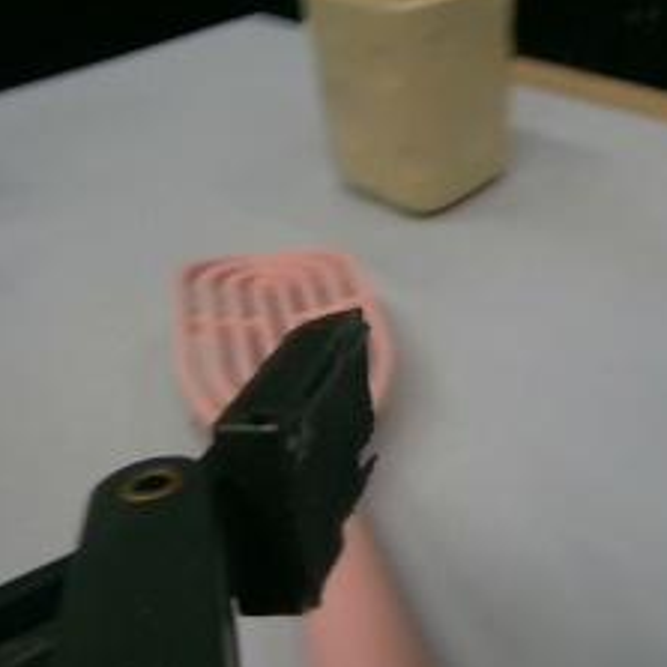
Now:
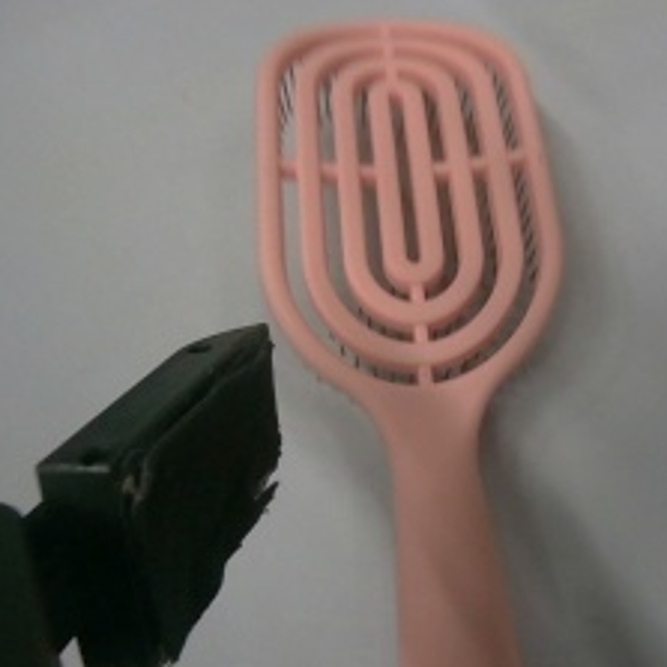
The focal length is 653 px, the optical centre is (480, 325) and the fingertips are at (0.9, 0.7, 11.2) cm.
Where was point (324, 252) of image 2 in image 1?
[226, 370]
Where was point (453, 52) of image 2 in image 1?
[307, 260]
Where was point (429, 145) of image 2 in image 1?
[293, 305]
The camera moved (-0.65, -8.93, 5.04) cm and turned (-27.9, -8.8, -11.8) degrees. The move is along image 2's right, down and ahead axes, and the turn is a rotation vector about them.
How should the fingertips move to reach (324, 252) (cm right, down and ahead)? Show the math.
Same point in image 1: (226, 370)
Lens distortion: small
Corrected for the turn = (226, 370) rotated by (27.9, 8.8, 11.8) degrees = (347, -6)
Disparity in y = -6 - 252 = -258 px
Pixels from centre = -6 - 325 = -331 px
Depth = (focal length · move down - pixels from centre · move ahead) / disparity = (653 · (-8.93) - (-331) · 5.04) / (-258) = (-5831.29 - (-1668.24)) / (-258) = -4163.05 / (-258) = 16.1 cm
Right of the camera = (x - centre x) · depth / focal length = (324 - 480) · 16.1 / 653 = -3.8 cm
Down from the camera = (y - centre y) · depth / focal length = (252 - 325) · 16.1 / 653 = -1.8 cm
Offset = (right, down, depth) - fingertips = (-3.8, -1.8, 16.1) - (0.9, 0.7, 11.2) = (-4.7, -2.5, 4.9) cm
If I closed now, would that point be between the fingertips? no
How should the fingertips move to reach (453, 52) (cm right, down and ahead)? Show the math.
Same point in image 1: (307, 260)
Lens distortion: small
Corrected for the turn = (307, 260) rotated by (27.9, 8.8, 11.8) degrees = (445, -131)
Disparity in y = -131 - 52 = -183 px
Pixels from centre = -131 - 325 = -456 px
Depth = (focal length · move down - pixels from centre · move ahead) / disparity = (653 · (-8.93) - (-456) · 5.04) / (-183) = (-5831.29 - (-2298.24)) / (-183) = -3533.05 / (-183) = 19.3 cm
Right of the camera = (x - centre x) · depth / focal length = (453 - 480) · 19.3 / 653 = -0.8 cm
Down from the camera = (y - centre y) · depth / focal length = (52 - 325) · 19.3 / 653 = -8.1 cm
Offset = (right, down, depth) - fingertips = (-0.8, -8.1, 19.3) - (0.9, 0.7, 11.2) = (-1.7, -8.8, 8.1) cm
If I closed now, would that point be between the fingertips? no
